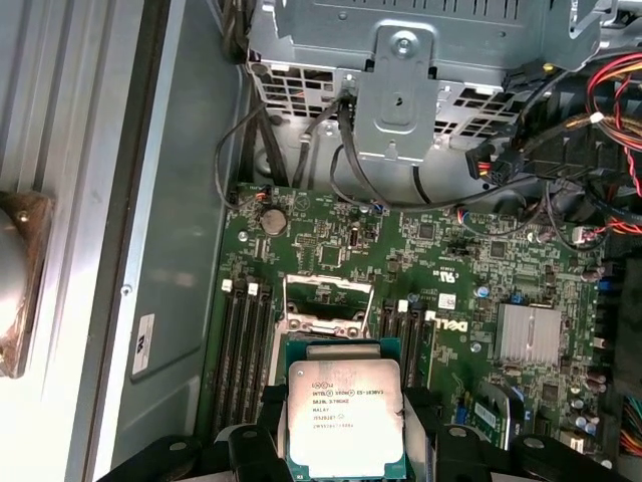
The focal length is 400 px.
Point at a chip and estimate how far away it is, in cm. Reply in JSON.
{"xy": [498, 248], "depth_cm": 31.7}
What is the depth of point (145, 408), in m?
0.224
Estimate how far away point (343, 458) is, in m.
0.148
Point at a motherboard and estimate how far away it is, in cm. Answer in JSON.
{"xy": [492, 313], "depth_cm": 31.4}
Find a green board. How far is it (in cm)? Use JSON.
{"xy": [422, 256], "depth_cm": 31.9}
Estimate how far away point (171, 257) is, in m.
0.232
